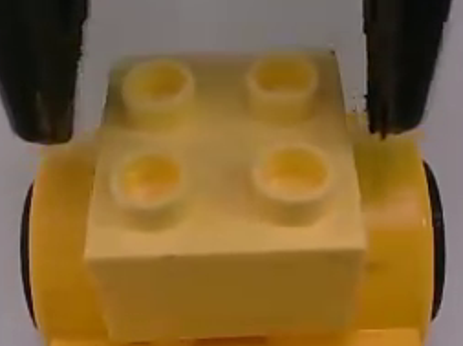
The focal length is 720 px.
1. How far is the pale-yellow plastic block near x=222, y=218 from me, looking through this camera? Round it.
Somewhere near 8 cm.
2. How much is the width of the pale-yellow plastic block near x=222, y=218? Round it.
Something like 3 cm.
